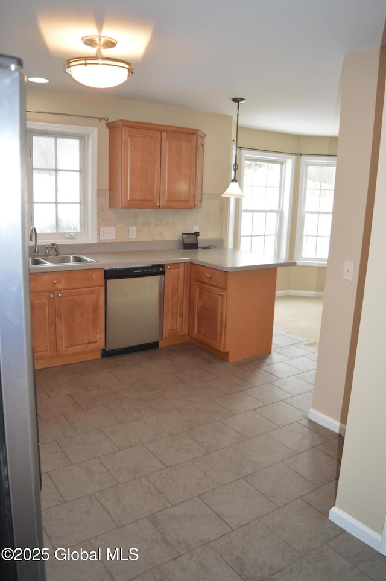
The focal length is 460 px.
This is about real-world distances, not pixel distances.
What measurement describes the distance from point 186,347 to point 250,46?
277 centimetres

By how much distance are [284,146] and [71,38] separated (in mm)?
4410

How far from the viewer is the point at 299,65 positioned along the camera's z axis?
10.4ft

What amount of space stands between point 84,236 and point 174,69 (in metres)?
1.87

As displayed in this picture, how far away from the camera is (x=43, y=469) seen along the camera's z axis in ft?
8.20

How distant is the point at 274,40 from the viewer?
8.81 feet

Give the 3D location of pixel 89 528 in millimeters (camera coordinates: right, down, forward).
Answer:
(-468, 1076, 2076)

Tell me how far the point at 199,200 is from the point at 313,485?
3264 millimetres

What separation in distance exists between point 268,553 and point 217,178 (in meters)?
4.18

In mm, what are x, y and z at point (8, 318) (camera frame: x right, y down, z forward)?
(-263, 40, 653)

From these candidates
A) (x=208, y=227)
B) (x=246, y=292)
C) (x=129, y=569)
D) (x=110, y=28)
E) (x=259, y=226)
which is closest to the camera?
(x=129, y=569)

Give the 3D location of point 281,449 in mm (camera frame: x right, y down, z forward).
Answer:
(543, 968, 2797)

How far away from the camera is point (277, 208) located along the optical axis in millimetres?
6941

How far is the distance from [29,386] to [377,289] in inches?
64.1

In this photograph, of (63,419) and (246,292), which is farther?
(246,292)

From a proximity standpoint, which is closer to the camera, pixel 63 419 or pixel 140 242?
pixel 63 419

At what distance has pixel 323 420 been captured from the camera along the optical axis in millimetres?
3121

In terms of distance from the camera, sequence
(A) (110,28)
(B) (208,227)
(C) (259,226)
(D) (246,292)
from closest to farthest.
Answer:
(A) (110,28)
(D) (246,292)
(B) (208,227)
(C) (259,226)

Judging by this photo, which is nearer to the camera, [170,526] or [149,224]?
[170,526]

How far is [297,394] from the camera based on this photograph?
3.59 meters

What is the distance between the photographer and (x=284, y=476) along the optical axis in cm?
253

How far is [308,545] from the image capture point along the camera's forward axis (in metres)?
2.02

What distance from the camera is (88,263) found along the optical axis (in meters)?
3.90
